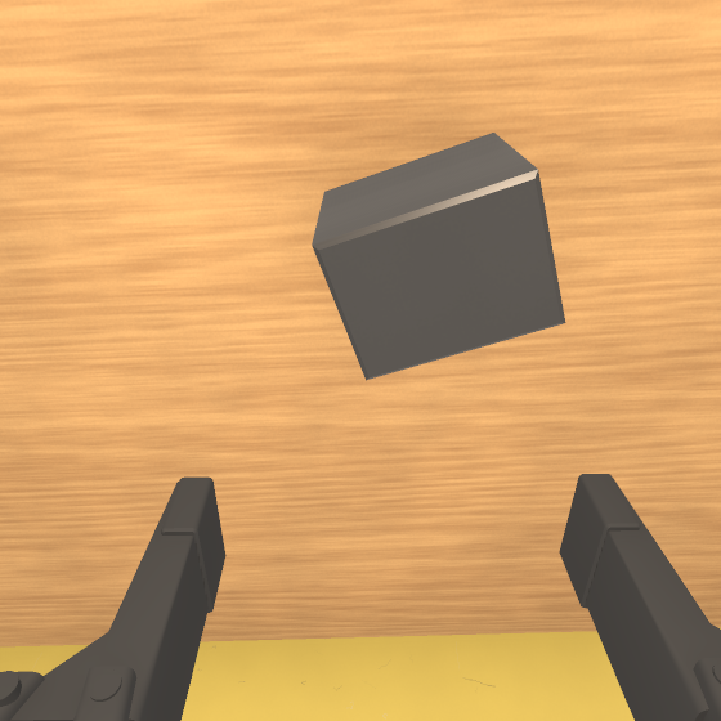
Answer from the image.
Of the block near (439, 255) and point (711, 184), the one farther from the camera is point (711, 184).
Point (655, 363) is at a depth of 197 mm.
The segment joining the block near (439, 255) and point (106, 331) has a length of 123 mm.
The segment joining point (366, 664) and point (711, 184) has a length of 241 mm.
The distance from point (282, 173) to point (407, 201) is 52 mm.
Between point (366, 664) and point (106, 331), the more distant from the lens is point (366, 664).
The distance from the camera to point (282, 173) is 165 mm.
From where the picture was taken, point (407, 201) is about 129 mm away.
